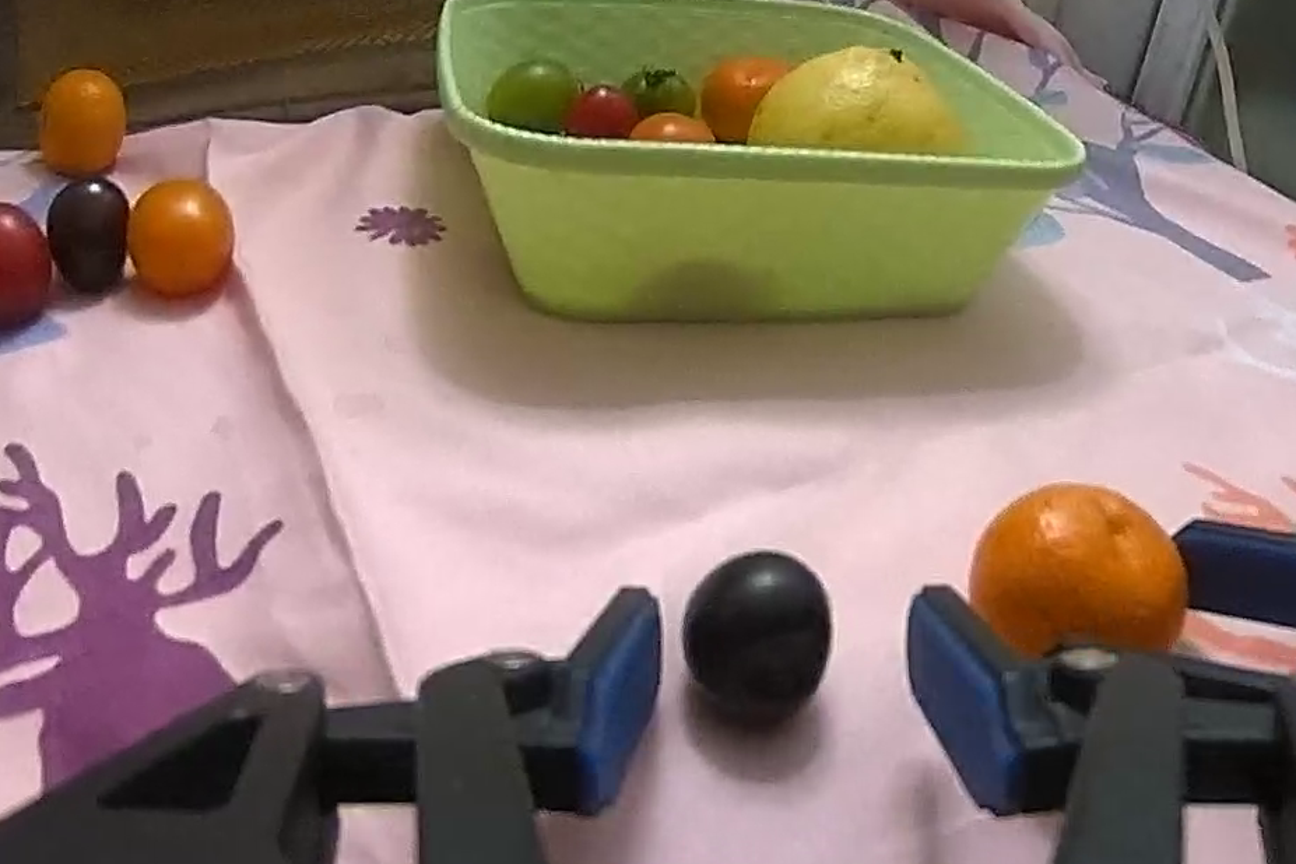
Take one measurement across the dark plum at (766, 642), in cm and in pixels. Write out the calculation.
True size ≈ 2.2 cm
Edges: (682, 642), (831, 642)
Size in pixels = 831 − 682 = 149 px
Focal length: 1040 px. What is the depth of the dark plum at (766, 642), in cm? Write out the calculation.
Distance from the camera = focal length × true size / size in pixels = 1040 × 2.2 / 149 = 15.4 cm
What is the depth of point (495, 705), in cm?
9.4
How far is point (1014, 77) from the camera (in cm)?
54.2
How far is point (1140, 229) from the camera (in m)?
0.374
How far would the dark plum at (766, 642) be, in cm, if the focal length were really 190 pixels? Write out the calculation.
Distance from the camera = focal length × true size / size in pixels = 190 × 2.2 / 149 = 2.8 cm
